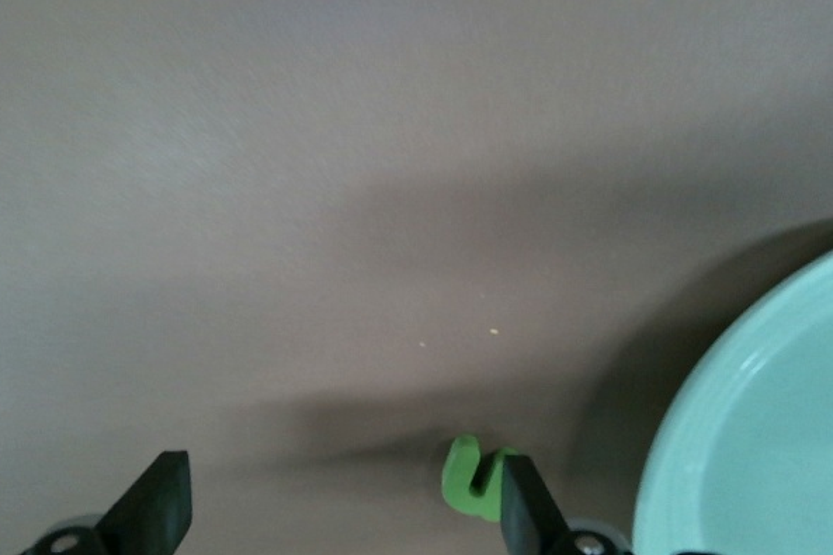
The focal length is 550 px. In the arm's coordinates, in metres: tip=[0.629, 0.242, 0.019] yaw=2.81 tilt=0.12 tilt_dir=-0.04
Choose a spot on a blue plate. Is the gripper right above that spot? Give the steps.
Blue plate: pixel (738, 478)
Where the gripper would land: (362, 435)
Gap right in the image: about 0.117 m
Gap up in the image: about -0.006 m
Image right, in the arm's axes = (cos(yaw), sin(yaw)) = (cos(2.81), sin(2.81)) = (-0.946, 0.326)
Image up, in the arm's axes = (-sin(yaw), cos(yaw)) = (-0.326, -0.946)
Move = gap right * image right + gap up * image up = 0.117 * (-0.946, 0.326) + (-0.006) * (-0.326, -0.946) = (-0.109, 0.044) m
Target = tip + move = (0.629, 0.242) + (-0.109, 0.044) = (0.520, 0.286) m
Length of the move = sqrt((-0.109)^2 + 0.044^2) = 0.118 m
Lined up (within 0.02 m)? 0.118 >= 0.02, so no
